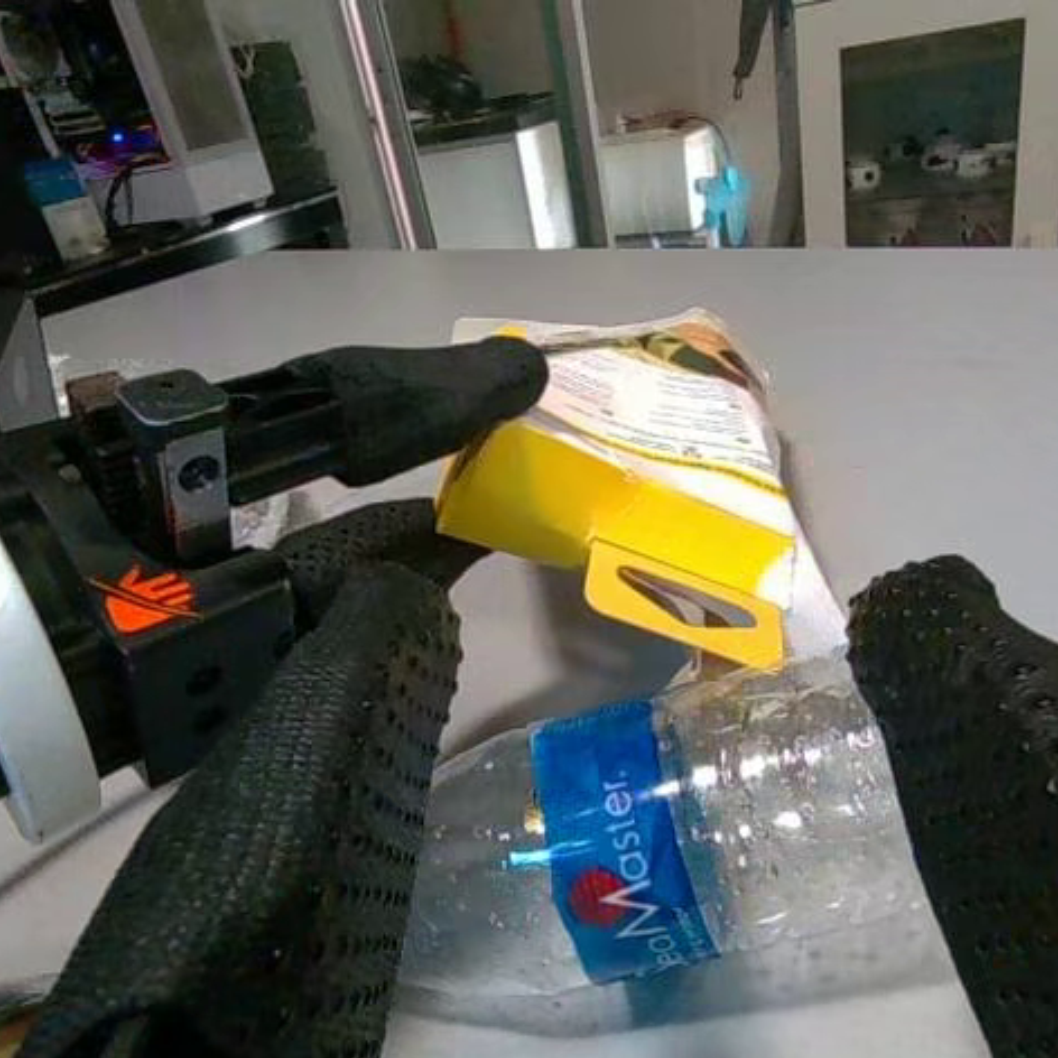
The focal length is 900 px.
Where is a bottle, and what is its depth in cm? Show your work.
Position in the image: (630, 841)
Edges: (618, 704), (671, 974)
Size in the image = sqrt((671 - 618)^2 + (974 - 704)^2) = 275 px
Real size: about 5.0 cm
Distance from the camera = focal length * real size / size in the image = 900 * 5.0 / 275 = 16.4 cm
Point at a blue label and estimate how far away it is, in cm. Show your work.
Position in the image: (626, 897)
Edges: (580, 718), (648, 972)
Size in the image = sqrt((648 - 580)^2 + (972 - 718)^2) = 263 px
Real size: about 4.8 cm
Distance from the camera = focal length * real size / size in the image = 900 * 4.8 / 263 = 16.4 cm
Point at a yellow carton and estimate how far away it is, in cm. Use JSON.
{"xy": [635, 480], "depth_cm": 21.8}
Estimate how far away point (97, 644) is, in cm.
13.6
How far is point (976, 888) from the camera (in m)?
0.076
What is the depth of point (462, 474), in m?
0.211
